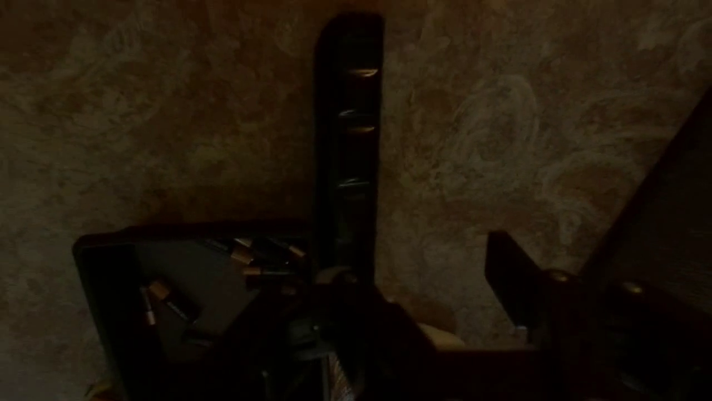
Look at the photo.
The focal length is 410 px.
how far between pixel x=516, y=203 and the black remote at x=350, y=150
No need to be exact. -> 0.15 m
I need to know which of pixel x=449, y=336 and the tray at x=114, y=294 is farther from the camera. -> pixel x=449, y=336
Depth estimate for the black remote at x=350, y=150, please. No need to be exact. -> 0.28 m
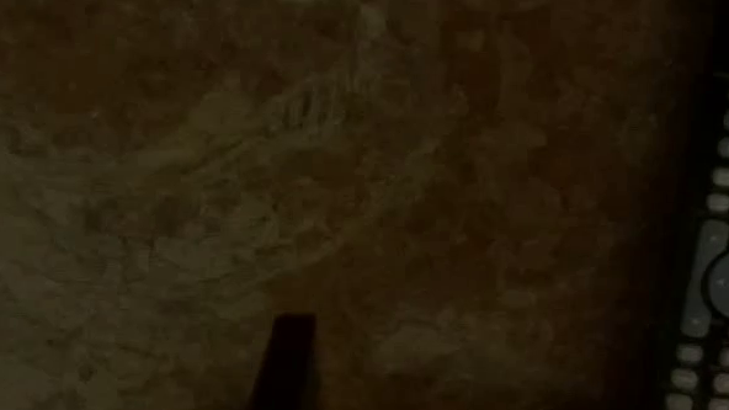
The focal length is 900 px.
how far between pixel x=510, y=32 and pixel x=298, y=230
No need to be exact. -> 0.10 m
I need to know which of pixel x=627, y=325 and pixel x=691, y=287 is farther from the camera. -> pixel x=627, y=325
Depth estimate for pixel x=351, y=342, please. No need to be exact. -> 0.32 m
